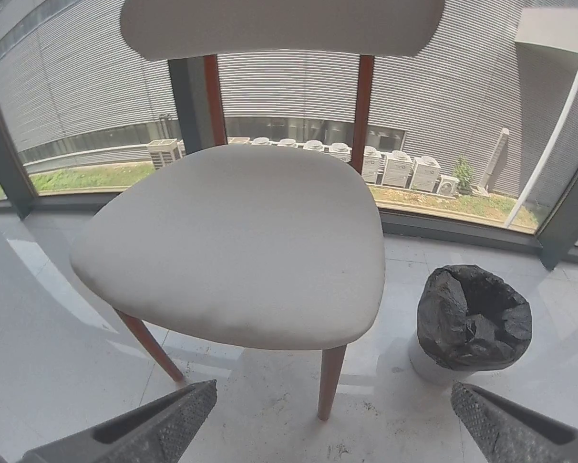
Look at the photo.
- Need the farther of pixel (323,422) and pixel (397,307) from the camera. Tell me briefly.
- Looks like pixel (397,307).
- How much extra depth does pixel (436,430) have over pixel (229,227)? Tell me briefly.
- My estimate is 0.123m.
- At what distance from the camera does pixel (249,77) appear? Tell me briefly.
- Around 0.756m.
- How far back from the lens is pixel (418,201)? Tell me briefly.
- The camera is 0.908m from pixel (418,201).
